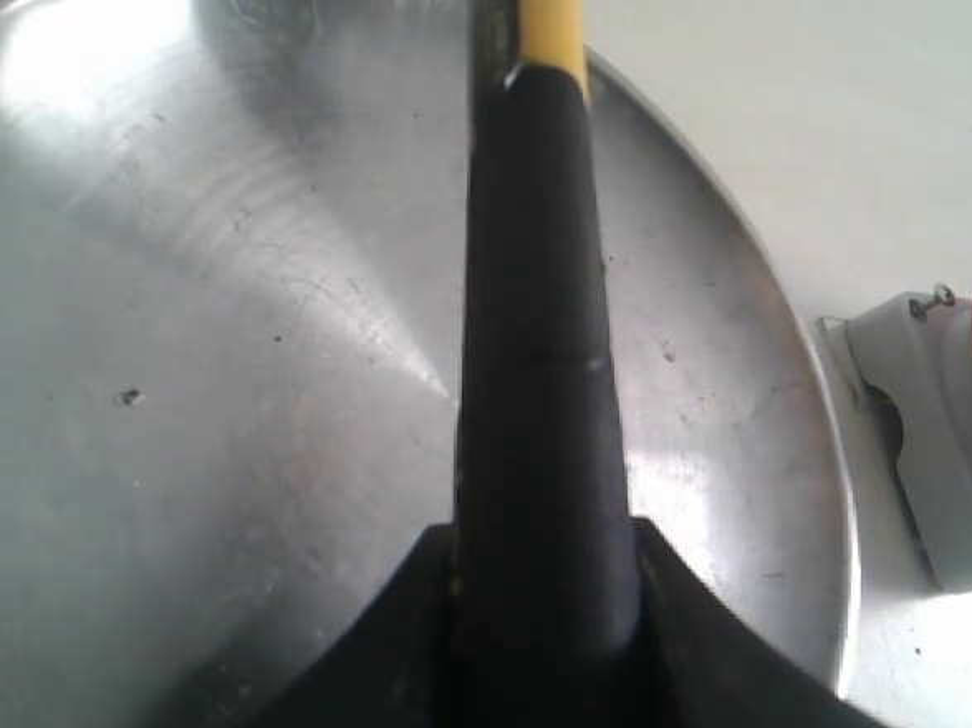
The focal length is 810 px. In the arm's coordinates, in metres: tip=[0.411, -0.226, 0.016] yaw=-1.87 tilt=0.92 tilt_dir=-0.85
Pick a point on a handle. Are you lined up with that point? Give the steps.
Handle: at (540, 379)
Going straight down, the gripper lands at: (423, 598)
Error right in the picture ≈ -0.020 m, ignoring height (the point only appears right of the landing spot because of the viewpoint)
Error up in the picture ≈ 0.018 m
Picture right, in the arm's axes = (cos(yaw), sin(yaw)) = (cos(-1.87), sin(-1.87)) = (-0.295, -0.956)
Picture up, in the arm's axes = (-sin(yaw), cos(yaw)) = (0.956, -0.295)
Move = error right × picture right + error up × picture up = -0.020 × (-0.295, -0.956) + 0.018 × (0.956, -0.295) = (0.023, 0.014) m
New position = tip + move = (0.411, -0.226) + (0.023, 0.014) = (0.434, -0.212) m
Distance to move = √(0.023² + 0.014²) = 0.027 m
Lined up (within 0.02 m)? 0.027 ≥ 0.02, so no
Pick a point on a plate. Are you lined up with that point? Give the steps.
Plate: at (249, 414)
Going straight down, the gripper lands at: (423, 598)
Error right in the picture ≈ -0.034 m
Error up in the picture ≈ 0.029 m
Picture right, in the arm's axes = (cos(yaw), sin(yaw)) = (cos(-1.87), sin(-1.87)) = (-0.295, -0.956)
Picture up, in the arm's axes = (-sin(yaw), cos(yaw)) = (0.956, -0.295)
Move = error right × picture right + error up × picture up = -0.034 × (-0.295, -0.956) + 0.029 × (0.956, -0.295) = (0.038, 0.024) m
New position = tip + move = (0.411, -0.226) + (0.038, 0.024) = (0.449, -0.202) m
Distance to move = √(0.038² + 0.024²) = 0.045 m
Lined up (within 0.02 m)? 0.045 ≥ 0.02, so no
